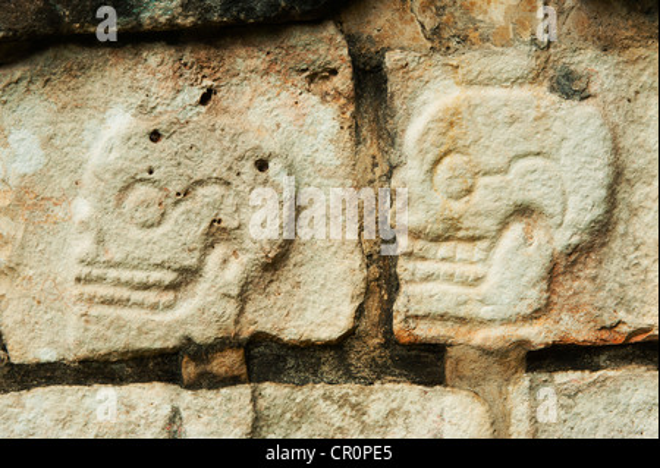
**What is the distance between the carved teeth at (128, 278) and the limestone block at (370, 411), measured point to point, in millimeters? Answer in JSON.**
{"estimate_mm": 330}

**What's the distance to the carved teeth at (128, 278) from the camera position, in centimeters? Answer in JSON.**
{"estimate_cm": 123.7}

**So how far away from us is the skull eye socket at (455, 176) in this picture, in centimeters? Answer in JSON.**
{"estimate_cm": 122.1}

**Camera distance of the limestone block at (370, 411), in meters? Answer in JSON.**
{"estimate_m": 1.257}

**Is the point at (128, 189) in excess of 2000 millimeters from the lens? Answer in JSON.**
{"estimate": false}

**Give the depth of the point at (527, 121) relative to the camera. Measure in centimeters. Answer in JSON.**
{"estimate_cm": 121.1}

